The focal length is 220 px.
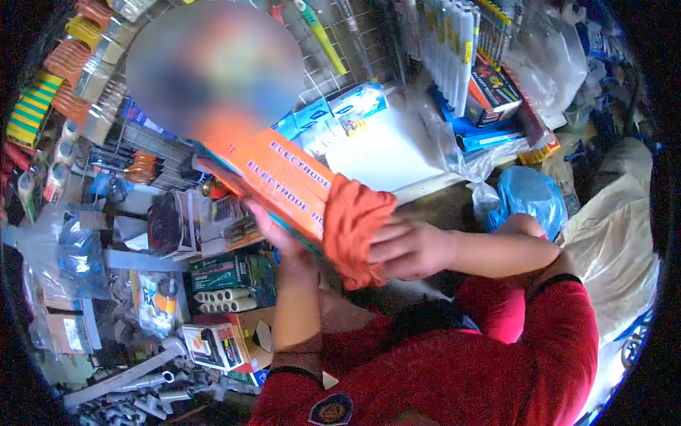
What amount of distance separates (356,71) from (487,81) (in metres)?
0.338

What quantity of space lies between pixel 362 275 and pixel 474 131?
41.7cm

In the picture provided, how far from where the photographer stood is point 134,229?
576 mm

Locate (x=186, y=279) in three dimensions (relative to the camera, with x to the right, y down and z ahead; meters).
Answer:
(-0.613, 0.306, 0.719)

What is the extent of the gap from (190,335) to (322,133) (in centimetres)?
79.1

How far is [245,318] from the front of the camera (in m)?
0.608

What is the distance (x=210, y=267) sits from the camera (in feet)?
2.250

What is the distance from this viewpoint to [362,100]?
1.697 feet

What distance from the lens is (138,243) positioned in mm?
578

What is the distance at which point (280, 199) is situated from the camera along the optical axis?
24.7 centimetres

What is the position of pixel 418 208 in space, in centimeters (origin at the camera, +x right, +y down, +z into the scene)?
(35.2, 0.9, 87.4)

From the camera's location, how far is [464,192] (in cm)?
80.9

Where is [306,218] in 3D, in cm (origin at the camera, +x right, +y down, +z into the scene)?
(-3.3, 1.4, 25.7)

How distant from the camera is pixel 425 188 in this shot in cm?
78.6

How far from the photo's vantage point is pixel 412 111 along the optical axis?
20.55 inches
